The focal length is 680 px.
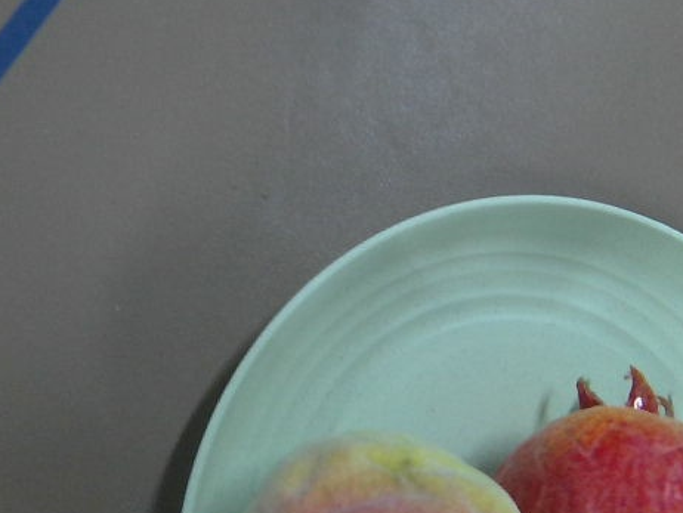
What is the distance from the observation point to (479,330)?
23.9 cm

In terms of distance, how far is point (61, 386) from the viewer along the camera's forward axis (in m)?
0.219

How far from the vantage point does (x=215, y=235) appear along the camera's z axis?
23.4 centimetres

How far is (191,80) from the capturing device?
0.787ft

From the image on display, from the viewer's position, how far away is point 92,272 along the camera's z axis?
0.225m

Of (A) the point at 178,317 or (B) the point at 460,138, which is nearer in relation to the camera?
(A) the point at 178,317

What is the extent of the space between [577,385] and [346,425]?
8.5cm

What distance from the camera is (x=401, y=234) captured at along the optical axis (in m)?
0.217

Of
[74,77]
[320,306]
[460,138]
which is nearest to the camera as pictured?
[320,306]

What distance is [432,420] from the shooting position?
232 mm

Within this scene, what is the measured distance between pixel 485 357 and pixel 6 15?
0.667 ft

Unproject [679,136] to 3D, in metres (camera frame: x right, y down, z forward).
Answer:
(0.135, -0.048, 0.276)

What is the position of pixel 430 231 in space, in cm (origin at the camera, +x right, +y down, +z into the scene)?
(2.9, -0.8, 22.1)

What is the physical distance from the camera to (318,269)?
0.240 metres

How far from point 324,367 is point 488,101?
0.397 ft

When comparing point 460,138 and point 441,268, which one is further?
point 460,138

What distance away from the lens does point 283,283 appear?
0.776 ft

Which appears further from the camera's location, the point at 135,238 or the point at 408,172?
the point at 408,172

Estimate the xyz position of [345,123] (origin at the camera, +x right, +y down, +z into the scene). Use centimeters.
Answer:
(0.1, -4.9, 24.9)

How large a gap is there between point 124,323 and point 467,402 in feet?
0.391

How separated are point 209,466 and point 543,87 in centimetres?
18.6

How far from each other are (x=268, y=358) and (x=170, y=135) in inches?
3.43

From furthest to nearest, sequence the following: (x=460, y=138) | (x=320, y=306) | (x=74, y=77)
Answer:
(x=460, y=138)
(x=74, y=77)
(x=320, y=306)
